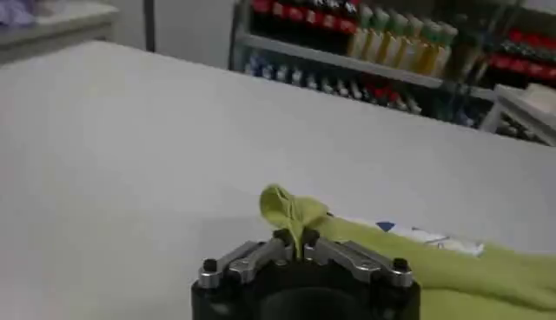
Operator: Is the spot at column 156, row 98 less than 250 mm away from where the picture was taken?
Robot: Nope.
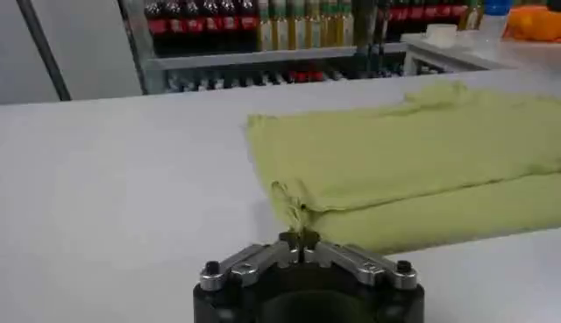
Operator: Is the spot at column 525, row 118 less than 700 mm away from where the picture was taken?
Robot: Yep.
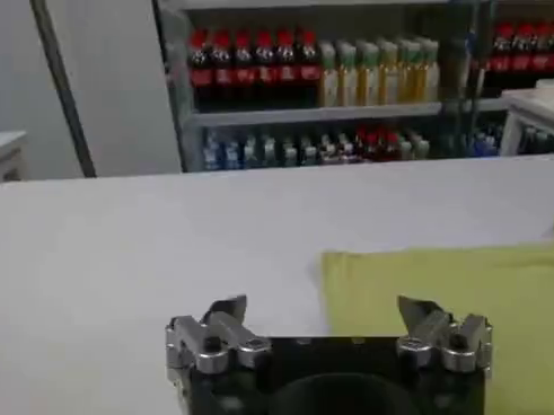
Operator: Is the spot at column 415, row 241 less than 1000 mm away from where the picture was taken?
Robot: Yep.
